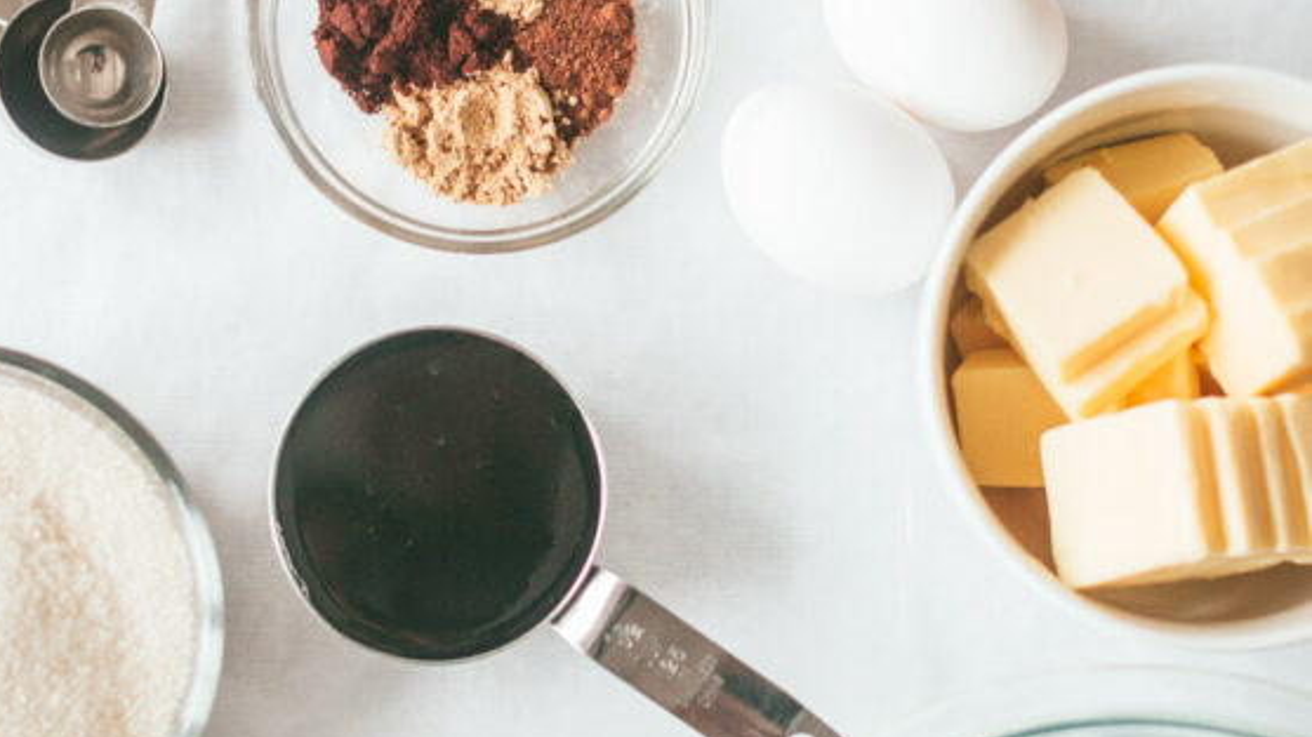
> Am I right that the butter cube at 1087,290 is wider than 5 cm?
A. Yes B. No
B
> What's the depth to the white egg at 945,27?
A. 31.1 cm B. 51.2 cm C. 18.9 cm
B
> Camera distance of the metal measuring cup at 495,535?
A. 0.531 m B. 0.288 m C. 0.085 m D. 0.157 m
A
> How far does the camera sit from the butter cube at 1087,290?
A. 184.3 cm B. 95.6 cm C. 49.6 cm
C
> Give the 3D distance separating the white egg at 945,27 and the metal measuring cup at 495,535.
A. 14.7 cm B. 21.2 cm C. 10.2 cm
A
